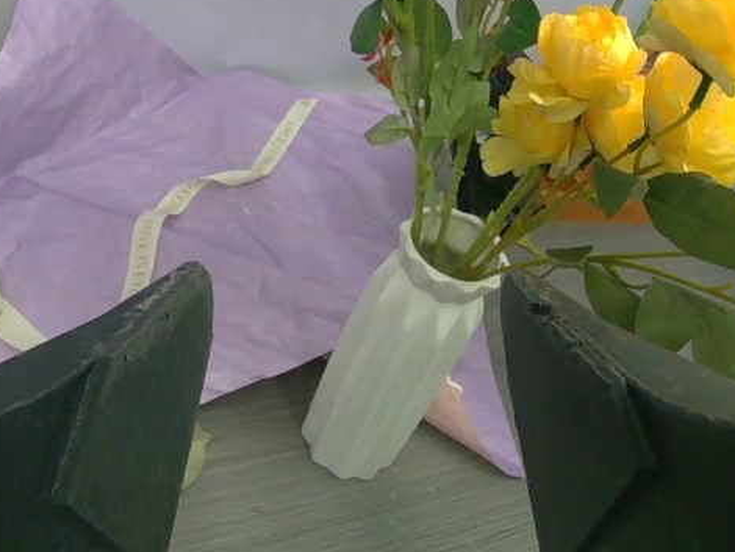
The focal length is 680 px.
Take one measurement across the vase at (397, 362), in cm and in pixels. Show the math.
True size ~ 7.6 cm
Endpoints: (345, 332), (441, 387)
Size in pixels = sqrt((441 - 345)**2 + (387 - 332)**2) = 111 px
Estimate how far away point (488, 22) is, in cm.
36.1
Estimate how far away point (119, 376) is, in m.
0.092
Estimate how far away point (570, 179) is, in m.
0.296
